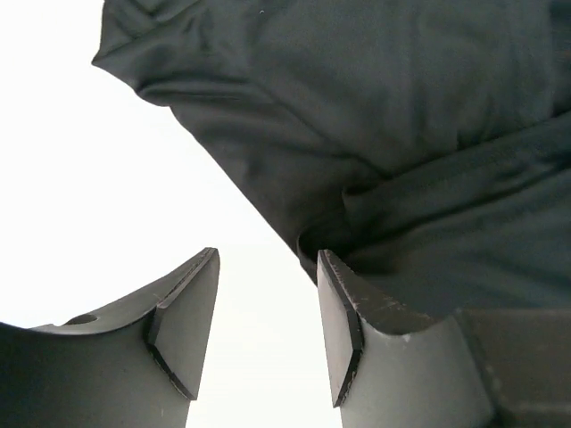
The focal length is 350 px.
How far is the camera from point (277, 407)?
352 millimetres

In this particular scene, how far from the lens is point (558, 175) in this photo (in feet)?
0.658

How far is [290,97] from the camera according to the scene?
0.683 feet

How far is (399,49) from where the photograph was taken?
0.624 feet

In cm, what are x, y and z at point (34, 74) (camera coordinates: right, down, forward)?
(-16.9, -9.9, 24.0)

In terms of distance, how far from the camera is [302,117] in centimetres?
21.2

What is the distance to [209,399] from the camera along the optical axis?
0.365m

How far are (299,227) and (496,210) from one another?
0.127m

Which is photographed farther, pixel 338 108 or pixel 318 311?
pixel 318 311

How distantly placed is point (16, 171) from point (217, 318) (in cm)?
20.5

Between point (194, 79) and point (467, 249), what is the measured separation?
0.684 feet

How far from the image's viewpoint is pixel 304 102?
0.683 feet

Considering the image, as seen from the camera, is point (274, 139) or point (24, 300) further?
point (24, 300)

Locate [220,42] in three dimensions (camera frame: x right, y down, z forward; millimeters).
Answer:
(-33, -101, 201)

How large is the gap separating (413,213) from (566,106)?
97mm

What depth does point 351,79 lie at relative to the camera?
199 mm

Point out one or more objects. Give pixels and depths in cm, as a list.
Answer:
- black cloth [384,134]: 20.8 cm
